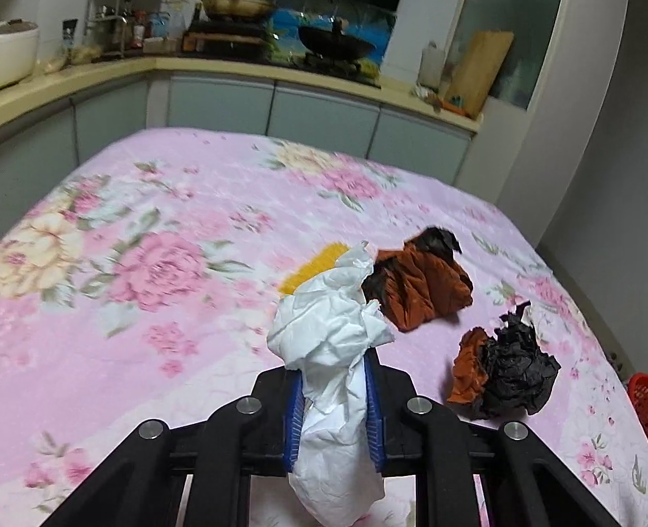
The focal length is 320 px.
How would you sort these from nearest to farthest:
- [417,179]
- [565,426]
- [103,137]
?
[565,426]
[417,179]
[103,137]

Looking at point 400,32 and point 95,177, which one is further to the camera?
point 400,32

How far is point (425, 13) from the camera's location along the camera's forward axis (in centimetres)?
115.5

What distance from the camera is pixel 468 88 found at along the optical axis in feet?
3.350

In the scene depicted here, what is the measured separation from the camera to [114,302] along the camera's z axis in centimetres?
17.9

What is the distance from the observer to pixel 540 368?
0.510ft

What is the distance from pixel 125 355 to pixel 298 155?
1.178 ft

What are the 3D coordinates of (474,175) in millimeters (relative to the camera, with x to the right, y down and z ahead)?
(551, -323, 1043)

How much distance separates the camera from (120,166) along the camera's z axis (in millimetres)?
307

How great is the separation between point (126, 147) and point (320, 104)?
75.7 centimetres

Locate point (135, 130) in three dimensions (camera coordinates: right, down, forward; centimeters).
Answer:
(-62.1, -43.9, 84.7)

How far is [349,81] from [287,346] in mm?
1044

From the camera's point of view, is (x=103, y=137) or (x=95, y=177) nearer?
(x=95, y=177)

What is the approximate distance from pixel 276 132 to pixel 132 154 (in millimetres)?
738

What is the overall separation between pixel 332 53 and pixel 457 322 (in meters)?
1.173

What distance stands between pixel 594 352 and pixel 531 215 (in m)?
0.888

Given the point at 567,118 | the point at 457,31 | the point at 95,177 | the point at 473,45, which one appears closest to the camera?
the point at 95,177

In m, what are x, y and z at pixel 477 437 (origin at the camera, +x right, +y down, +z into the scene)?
(0.038, 0.043, 0.064)

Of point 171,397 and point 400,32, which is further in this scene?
point 400,32

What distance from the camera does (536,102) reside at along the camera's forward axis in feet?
2.352

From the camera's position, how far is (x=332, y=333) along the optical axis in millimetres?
90

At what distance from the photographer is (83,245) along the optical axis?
0.676 feet

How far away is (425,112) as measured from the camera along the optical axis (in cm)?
98.7
